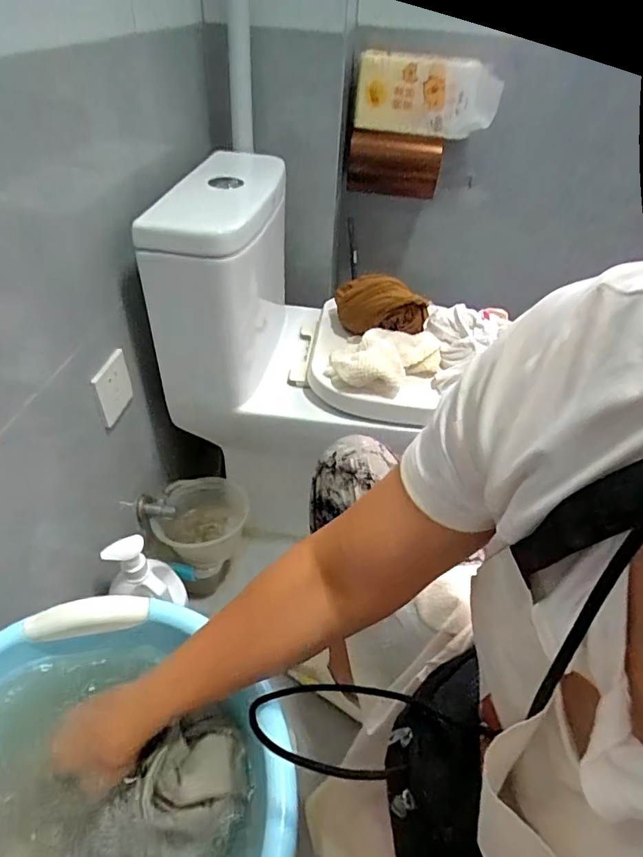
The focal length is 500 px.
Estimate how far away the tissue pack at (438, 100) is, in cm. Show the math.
Edges: (355, 89), (499, 103)
Real size: about 30.7 cm
Size in the image = sqrt((499 - 355)^2 + (103 - 89)^2) = 145 px
Distance from the camera = focal length * real size / size in the image = 500 * 30.7 / 145 = 105.9 cm
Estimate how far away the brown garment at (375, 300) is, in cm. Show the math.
Edges: (335, 303), (428, 302)
Real size: about 16.4 cm
Size in the image = sqrt((428 - 335)^2 + (303 - 302)^2) = 93 px
Distance from the camera = focal length * real size / size in the image = 500 * 16.4 / 93 = 88.2 cm
